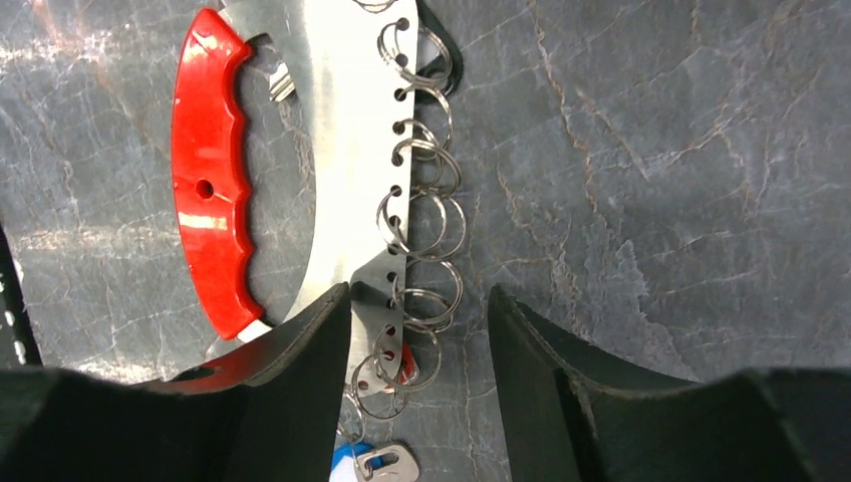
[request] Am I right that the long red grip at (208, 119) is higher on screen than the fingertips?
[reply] yes
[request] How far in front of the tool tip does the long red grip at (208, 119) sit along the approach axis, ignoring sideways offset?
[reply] 4.5 centimetres
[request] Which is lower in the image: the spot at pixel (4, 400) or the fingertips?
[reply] the spot at pixel (4, 400)
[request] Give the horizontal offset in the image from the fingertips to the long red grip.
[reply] 7.2 centimetres to the left
